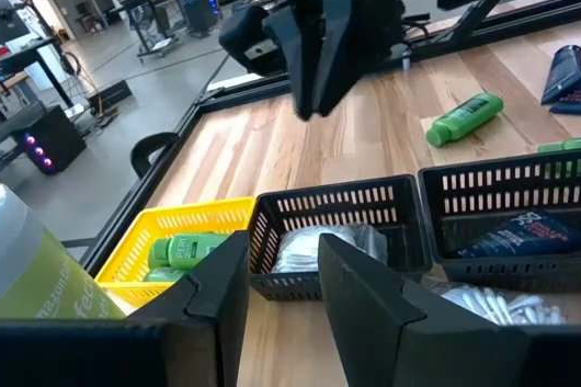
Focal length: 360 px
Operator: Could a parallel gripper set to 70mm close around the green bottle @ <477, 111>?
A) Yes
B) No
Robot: A
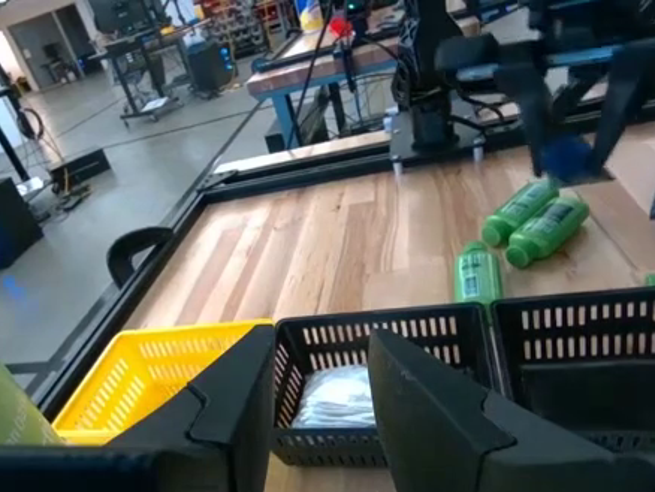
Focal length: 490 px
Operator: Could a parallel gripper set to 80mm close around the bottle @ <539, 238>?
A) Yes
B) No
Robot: A
